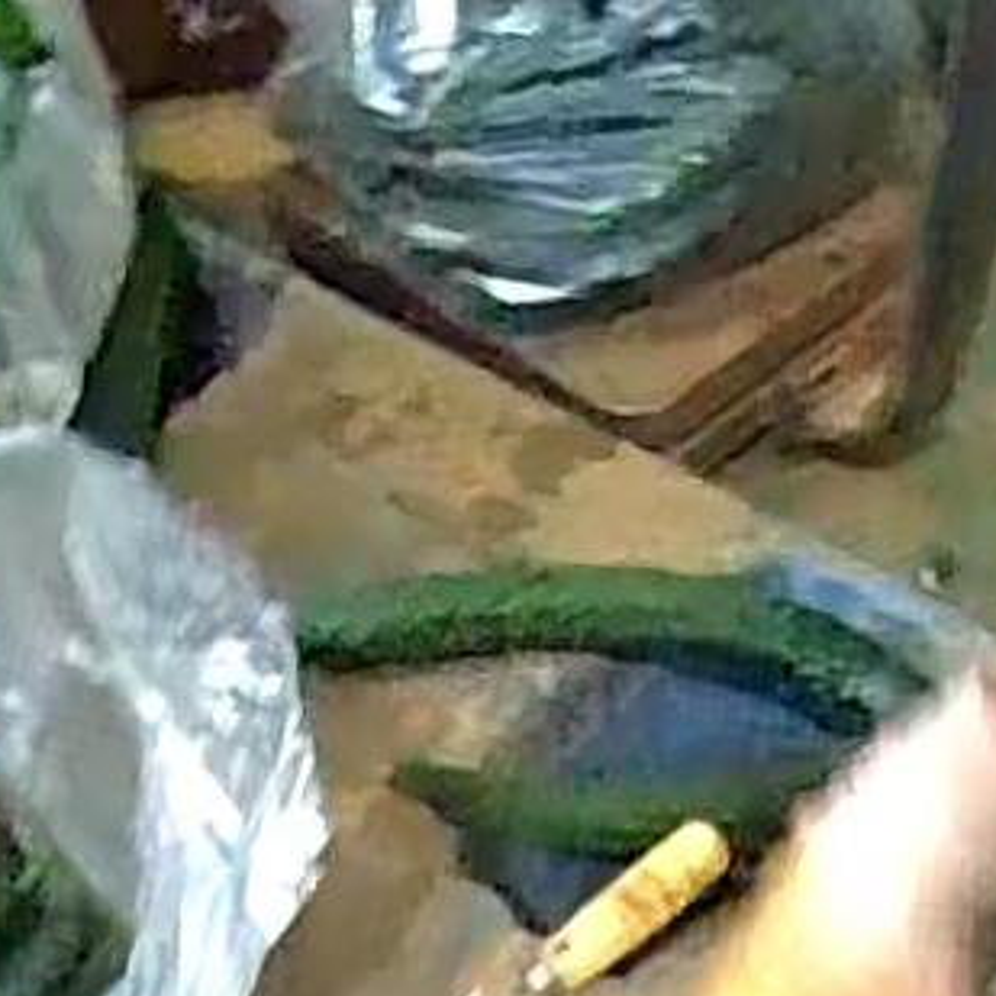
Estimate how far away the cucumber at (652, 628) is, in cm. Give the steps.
Edge pixels: (312, 604), (931, 681)
Actual span ≈ 26.7 cm
Span in pixels = √((931 − 312)² + (681 − 604)²) = 624 px
Focal length ≈ 1900 px
Depth = focal length × actual span / span in pixels = 1900 × 26.7 / 624 = 81.3 cm
